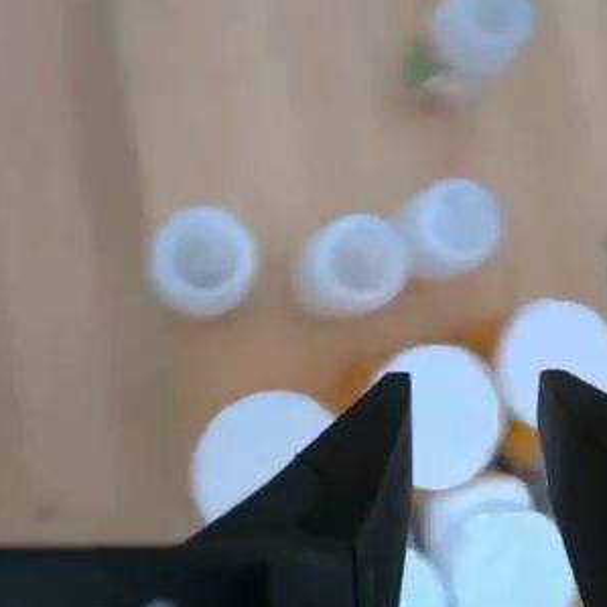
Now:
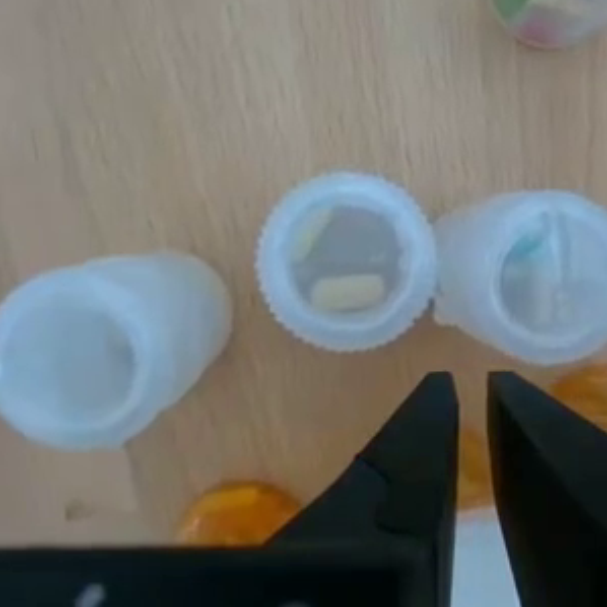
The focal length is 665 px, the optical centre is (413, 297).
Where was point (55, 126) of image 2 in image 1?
[42, 180]
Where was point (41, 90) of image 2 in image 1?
[32, 152]
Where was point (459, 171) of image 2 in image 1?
[388, 184]
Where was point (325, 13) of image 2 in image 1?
[304, 86]
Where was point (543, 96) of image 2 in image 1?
[437, 142]
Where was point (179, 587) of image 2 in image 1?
on the gripper
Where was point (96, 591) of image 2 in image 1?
on the gripper
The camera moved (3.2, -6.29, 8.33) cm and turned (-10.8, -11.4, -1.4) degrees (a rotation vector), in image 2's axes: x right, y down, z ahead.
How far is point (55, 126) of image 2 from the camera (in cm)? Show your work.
In image 1: (42, 180)
Lens distortion: small
Without the rotation = (42, 180) rotated by (10.8, 11.4, 1.4) degrees = (191, 53)
Parallax in x = 191 - 55 = 136 px
Pixels from centre = 191 - 413 = -222 px
Depth = (focal length · move right - pixels from centre · move ahead) / parallax = (665 · 3.2 - (-222) · 8.33) / 136 = (2128 - (-1849.26)) / 136 = 3977.26 / 136 = 29.2 cm
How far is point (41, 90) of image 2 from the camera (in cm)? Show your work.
In image 1: (32, 152)
Lens distortion: small
Without the rotation = (32, 152) rotated by (10.8, 11.4, 1.4) degrees = (180, 25)
Parallax in x = 180 - 41 = 139 px
Pixels from centre = 180 - 413 = -233 px
Depth = (focal length · move right - pixels from centre · move ahead) / parallax = (665 · 3.2 - (-233) · 8.33) / 139 = (2128 - (-1940.89)) / 139 = 4068.89 / 139 = 29.3 cm
